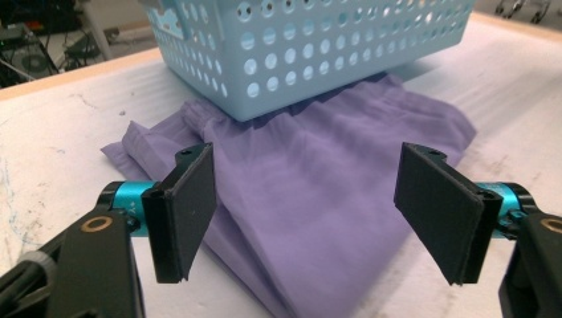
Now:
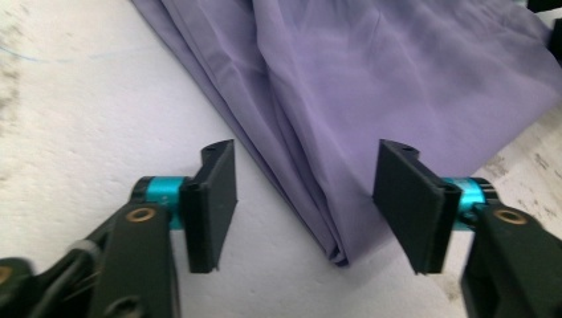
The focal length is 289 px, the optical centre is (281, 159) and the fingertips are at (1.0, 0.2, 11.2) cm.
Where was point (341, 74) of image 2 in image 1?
[284, 193]
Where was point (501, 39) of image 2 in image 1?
[404, 119]
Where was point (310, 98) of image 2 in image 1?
[258, 216]
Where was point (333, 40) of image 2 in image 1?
[274, 162]
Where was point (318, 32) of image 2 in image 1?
[262, 159]
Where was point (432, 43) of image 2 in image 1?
[351, 141]
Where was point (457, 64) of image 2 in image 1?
[375, 153]
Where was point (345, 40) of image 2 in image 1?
[283, 160]
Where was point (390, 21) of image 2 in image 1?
[316, 133]
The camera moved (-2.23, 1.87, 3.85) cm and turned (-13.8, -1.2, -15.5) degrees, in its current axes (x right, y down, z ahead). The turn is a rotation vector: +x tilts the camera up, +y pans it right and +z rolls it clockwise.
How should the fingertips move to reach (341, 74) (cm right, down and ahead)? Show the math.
Match in image 1: (284, 193)
Lens distortion: small
Without the rotation = (284, 193) rotated by (13.8, 1.2, 15.5) degrees = (290, 124)
Shift in x = 290 − 341 = -51 px
Pixels from centre = 290 − 281 = 9 px
Depth = (focal length × move right − pixels from centre × move ahead) / shift = (289 × (-2.23) − 9 × 3.85) / (-51) = (-644.47 − 34.65) / (-51) = -679.12 / (-51) = 13.3 cm
Right of the camera = (x − centre x) × depth / focal length = (341 − 281) × 13.3 / 289 = 2.8 cm
Down from the camera = (y − centre y) × depth / focal length = (74 − 159) × 13.3 / 289 = -3.9 cm
From the fingertips = (right, down, depth) − fingertips = (2.8, -3.9, 13.3) − (1.0, 0.2, 11.2) = (1.8, -4.1, 2.1) cm
Between the fingers? no
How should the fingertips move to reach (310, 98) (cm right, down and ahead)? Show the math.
Match in image 1: (258, 216)
Lens distortion: small
Without the rotation = (258, 216) rotated by (13.8, 1.2, 15.5) degrees = (259, 139)
Shift in x = 259 − 310 = -51 px
Pixels from centre = 259 − 281 = -22 px
Depth = (focal length × move right − pixels from centre × move ahead) / shift = (289 × (-2.23) − (-22) × 3.85) / (-51) = (-644.47 − (-84.7)) / (-51) = -559.77 / (-51) = 11.0 cm
Right of the camera = (x − centre x) × depth / focal length = (310 − 281) × 11.0 / 289 = 1.1 cm
Down from the camera = (y − centre y) × depth / focal length = (98 − 159) × 11.0 / 289 = -2.3 cm
From the fingertips = (right, down, depth) − fingertips = (1.1, -2.3, 11.0) − (1.0, 0.2, 11.2) = (0.1, -2.5, -0.2) cm
Between the fingers? no
